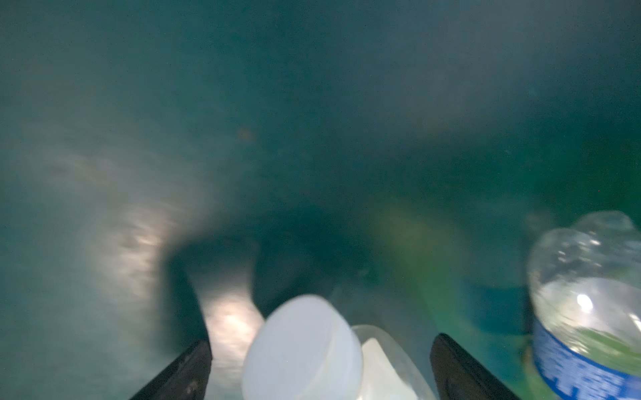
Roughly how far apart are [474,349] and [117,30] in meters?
0.211

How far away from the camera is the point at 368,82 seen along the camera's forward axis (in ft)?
0.263

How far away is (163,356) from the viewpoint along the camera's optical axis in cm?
9.2

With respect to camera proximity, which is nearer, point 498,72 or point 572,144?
point 498,72

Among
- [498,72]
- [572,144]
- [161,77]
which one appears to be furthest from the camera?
[572,144]

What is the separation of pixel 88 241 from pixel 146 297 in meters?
0.026

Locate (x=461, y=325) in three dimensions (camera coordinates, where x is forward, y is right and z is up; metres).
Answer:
(0.129, 0.084, -0.059)

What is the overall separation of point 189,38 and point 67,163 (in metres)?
0.050

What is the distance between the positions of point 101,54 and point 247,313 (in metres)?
0.093

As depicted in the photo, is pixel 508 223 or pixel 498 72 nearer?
pixel 498 72

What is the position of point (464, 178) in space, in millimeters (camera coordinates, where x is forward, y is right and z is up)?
(102, 68, 16)

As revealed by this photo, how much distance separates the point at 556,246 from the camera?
110mm

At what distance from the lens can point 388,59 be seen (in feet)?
0.261

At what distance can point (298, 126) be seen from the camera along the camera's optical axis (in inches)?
3.10

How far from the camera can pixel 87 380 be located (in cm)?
8.7

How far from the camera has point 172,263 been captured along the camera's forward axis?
8.2cm

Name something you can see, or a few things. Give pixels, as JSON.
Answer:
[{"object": "blue-labelled bottle", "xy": [586, 305]}]

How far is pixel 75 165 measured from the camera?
67 mm
